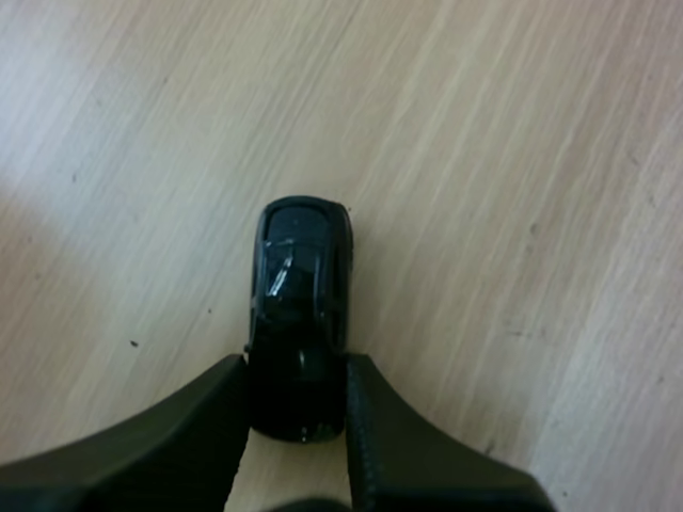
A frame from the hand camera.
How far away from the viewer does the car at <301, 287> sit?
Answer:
11 centimetres
